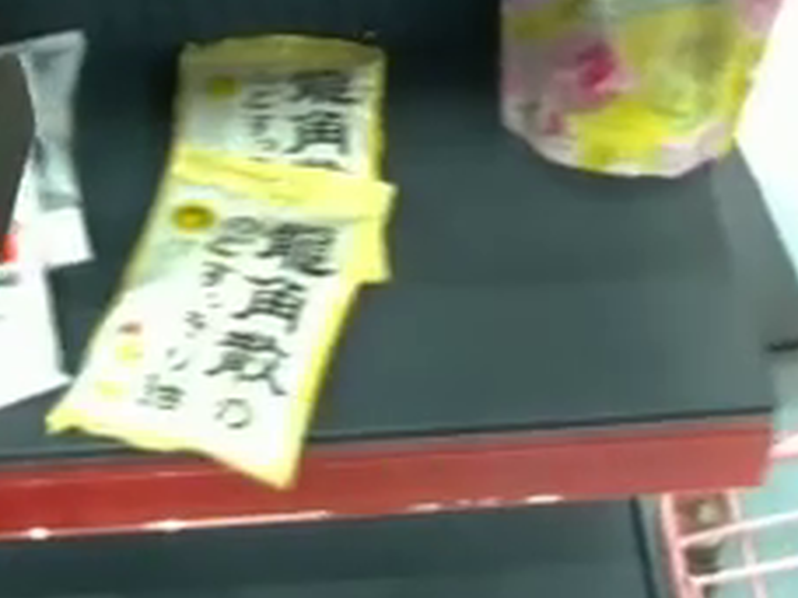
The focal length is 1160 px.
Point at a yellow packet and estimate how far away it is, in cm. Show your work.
Position in the image: (260, 239)
Edges: (128, 271), (330, 350)
Span in pixels = √((330 − 128)² + (350 − 271)²) = 217 px
True span ≈ 12.3 cm
Depth = focal length × true span ÷ span in pixels = 1160 × 12.3 ÷ 217 = 65.8 cm
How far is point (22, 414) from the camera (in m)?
0.604
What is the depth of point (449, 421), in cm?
60.7
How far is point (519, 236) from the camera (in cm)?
68.2
